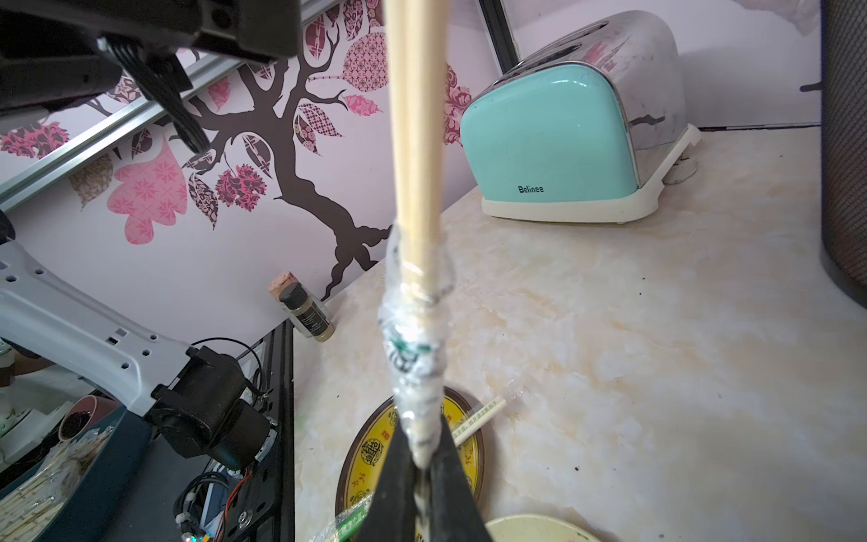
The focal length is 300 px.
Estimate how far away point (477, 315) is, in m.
0.40
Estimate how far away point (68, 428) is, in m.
0.58
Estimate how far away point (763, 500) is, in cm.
17.3
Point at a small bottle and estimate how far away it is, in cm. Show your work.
Pixel: (305, 309)
Edges: (289, 285), (325, 340)
Size in the image = sqrt((325 - 289)**2 + (340 - 285)**2) = 66 px
Real size ~ 11.2 cm
Distance from the camera = focal length * real size / size in the image = 300 * 11.2 / 66 = 50.9 cm
